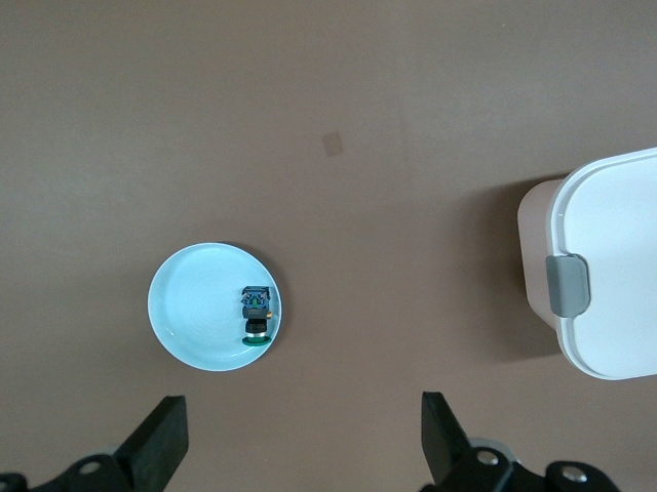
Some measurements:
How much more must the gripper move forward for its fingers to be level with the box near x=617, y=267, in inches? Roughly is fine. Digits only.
9
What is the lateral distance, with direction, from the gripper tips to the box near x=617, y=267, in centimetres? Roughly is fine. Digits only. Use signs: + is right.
30
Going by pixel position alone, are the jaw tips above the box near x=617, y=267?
no
